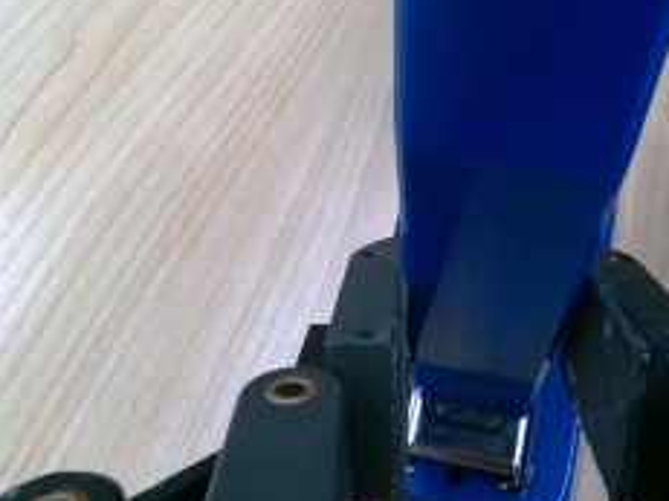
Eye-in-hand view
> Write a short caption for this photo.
A robot gripper's black jaws sit on either side of a blue stapler on a wooden table.
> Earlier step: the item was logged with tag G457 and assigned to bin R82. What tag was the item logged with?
Tag G457
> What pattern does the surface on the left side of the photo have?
Pale wood grain lines
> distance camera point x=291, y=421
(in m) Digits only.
0.067
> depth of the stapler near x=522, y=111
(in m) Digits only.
0.058
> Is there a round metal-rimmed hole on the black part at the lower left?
Yes, the black part at the lower left has a round hole with a metal rim.
